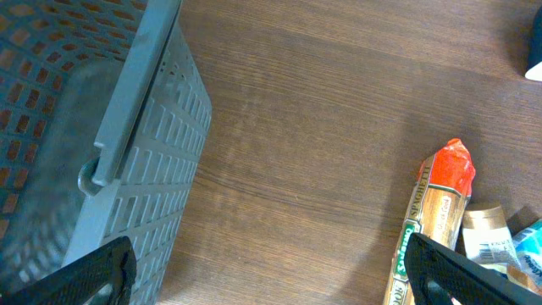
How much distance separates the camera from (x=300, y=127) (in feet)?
1.392

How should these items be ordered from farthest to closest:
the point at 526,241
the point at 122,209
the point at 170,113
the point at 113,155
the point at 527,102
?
the point at 527,102 > the point at 526,241 > the point at 170,113 > the point at 122,209 > the point at 113,155

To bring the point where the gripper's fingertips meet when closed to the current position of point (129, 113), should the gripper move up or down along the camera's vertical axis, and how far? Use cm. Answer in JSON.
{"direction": "up", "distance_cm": 5.5}

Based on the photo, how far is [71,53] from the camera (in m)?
0.401

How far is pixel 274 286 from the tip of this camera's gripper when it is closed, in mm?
339

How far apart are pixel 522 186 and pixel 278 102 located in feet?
1.251

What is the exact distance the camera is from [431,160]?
0.371m

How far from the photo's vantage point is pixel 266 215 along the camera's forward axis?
408mm

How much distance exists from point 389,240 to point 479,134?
8.34 inches

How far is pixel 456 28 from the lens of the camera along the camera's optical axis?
435mm

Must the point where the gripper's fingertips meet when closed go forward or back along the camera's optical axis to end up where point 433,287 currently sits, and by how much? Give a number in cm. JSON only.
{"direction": "back", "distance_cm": 1.7}

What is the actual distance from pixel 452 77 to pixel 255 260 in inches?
16.20

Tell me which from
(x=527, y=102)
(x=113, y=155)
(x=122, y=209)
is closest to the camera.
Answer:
(x=113, y=155)

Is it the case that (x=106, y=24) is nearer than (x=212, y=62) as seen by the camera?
Yes

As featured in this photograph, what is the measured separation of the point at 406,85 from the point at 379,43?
79 millimetres

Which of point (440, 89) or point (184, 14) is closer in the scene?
point (440, 89)

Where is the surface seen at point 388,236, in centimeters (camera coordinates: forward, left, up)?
(39.7, -16.8, -12.1)

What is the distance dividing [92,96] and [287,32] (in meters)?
0.322

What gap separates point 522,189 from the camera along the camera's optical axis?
39.8cm

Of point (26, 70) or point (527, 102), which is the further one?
point (527, 102)

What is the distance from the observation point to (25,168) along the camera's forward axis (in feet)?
1.266

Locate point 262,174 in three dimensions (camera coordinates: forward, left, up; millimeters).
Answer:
(417, 14, -33)

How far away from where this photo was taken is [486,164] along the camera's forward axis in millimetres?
405

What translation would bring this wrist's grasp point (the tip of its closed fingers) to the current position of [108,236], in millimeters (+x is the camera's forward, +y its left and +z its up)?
(79, 104, -20)

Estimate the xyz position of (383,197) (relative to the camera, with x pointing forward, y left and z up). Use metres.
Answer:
(0.405, -0.163, -0.066)

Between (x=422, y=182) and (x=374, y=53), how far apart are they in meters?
0.212

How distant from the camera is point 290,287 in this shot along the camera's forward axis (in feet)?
1.292
